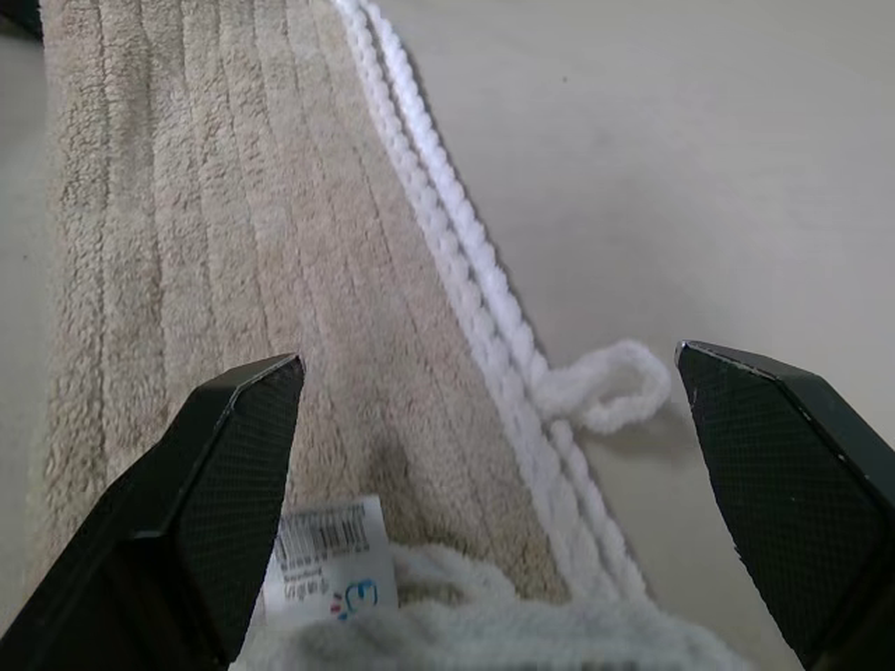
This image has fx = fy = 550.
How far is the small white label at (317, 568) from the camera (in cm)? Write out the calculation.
True span: about 2.0 cm
Edges: (305, 511), (329, 620)
Span in the image = sqrt((329 - 305)^2 + (620 - 511)^2) = 112 px
Distance from the camera = focal length * true span / span in the image = 550 * 2.0 / 112 = 9.8 cm
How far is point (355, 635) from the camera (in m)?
0.096
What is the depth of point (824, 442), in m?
0.064
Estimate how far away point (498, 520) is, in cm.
11.8
